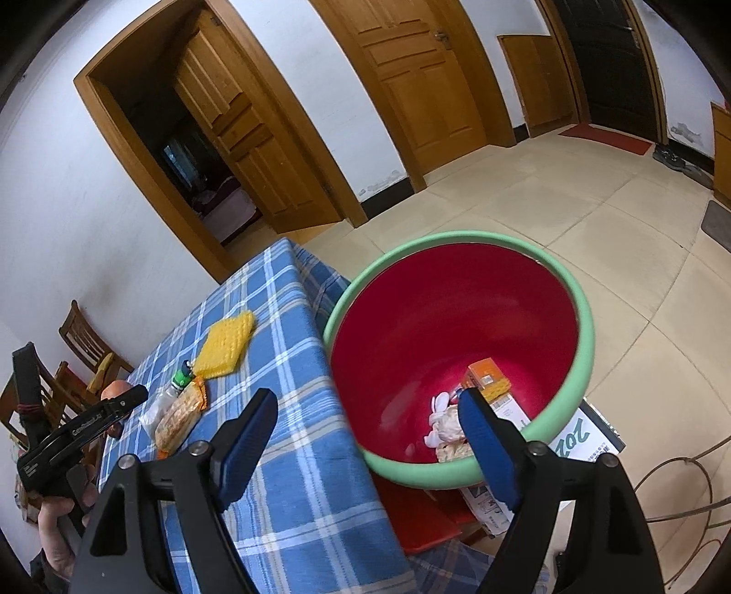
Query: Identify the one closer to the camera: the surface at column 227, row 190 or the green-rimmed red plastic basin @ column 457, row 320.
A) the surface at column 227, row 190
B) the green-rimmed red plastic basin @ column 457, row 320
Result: B
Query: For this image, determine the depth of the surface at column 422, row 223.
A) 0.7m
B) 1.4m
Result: B
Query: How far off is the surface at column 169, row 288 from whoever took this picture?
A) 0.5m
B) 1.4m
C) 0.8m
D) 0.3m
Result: B
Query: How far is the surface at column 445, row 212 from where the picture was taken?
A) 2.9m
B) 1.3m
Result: B
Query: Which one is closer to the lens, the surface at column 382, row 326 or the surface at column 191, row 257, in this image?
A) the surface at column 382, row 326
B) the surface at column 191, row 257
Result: A
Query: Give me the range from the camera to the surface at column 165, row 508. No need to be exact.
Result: 0.2m
